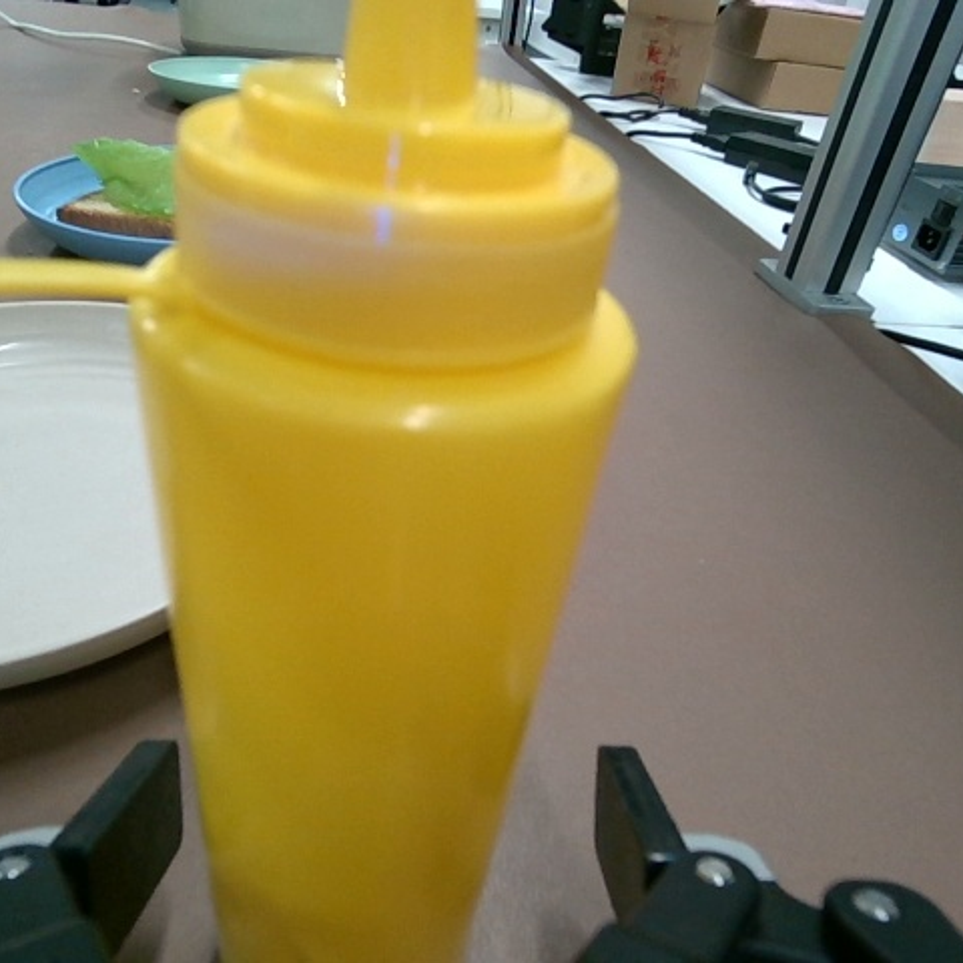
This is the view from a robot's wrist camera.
[INFO] lateral move to align with the blue plate seen at (x=51, y=199): 214mm to the left.
[INFO] gripper tip distance to the yellow squeeze bottle seen at (x=382, y=562): 115mm.
[INFO] remaining stroke from the jaw tips to the blue plate seen at (x=51, y=199): 306mm.
[INFO] wrist frame vert delta from the gripper axis to the blue plate seen at (x=51, y=199): 190mm up.
